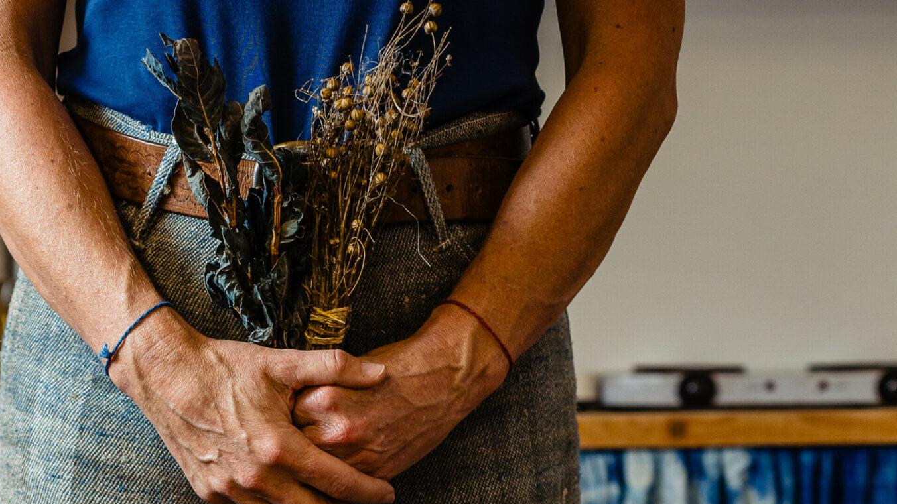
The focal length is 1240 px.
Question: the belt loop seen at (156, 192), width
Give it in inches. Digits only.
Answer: 0.4

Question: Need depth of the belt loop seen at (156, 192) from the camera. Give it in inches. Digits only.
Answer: 32.4

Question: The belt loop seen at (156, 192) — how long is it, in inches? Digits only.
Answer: 3.0

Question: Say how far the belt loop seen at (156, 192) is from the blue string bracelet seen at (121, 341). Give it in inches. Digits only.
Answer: 4.5

